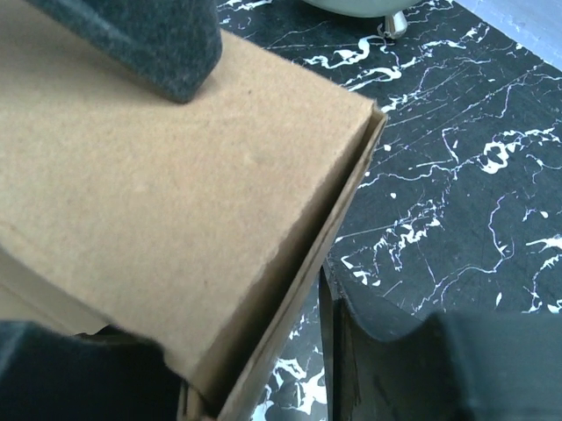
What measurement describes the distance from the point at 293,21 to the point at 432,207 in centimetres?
24.8

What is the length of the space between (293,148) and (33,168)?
0.043m

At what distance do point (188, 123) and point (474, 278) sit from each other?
248mm

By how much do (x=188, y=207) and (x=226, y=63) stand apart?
0.032m

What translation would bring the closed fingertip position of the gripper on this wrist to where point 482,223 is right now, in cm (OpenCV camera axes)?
(15.4, -0.9, 13.3)

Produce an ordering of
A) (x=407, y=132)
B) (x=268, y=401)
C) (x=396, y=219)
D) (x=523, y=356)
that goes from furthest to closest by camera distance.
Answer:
(x=407, y=132) > (x=396, y=219) > (x=268, y=401) > (x=523, y=356)

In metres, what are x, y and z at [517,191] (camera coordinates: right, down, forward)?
(0.195, -0.016, 0.303)

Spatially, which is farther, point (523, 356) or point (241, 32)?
point (241, 32)

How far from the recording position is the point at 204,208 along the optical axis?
0.063m

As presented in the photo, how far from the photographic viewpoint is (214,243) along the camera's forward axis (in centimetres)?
6.1

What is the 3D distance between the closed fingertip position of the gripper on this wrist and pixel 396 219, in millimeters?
154

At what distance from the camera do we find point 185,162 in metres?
0.066

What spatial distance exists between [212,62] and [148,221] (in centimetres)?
3.0

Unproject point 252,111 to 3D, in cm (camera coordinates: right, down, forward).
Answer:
(-0.5, -1.9, 7.2)

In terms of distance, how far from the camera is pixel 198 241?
0.061m

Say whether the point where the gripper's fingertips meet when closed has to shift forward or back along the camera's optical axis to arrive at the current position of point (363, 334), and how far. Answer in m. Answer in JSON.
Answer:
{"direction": "back", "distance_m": 0.083}

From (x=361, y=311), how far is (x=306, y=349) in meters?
0.150

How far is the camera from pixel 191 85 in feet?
0.224

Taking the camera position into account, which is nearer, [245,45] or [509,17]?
[245,45]

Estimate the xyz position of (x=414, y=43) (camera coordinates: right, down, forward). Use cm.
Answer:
(14.4, -17.9, 40.1)

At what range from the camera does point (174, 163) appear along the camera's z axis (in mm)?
66

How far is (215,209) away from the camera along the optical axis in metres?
0.063

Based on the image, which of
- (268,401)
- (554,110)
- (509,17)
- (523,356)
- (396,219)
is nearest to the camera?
(523,356)

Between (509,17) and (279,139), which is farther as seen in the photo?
(509,17)

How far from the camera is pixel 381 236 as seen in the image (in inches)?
10.55

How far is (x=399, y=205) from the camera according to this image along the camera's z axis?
284 mm

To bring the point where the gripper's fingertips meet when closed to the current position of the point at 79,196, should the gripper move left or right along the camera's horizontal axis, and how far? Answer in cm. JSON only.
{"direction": "left", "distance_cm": 3.2}
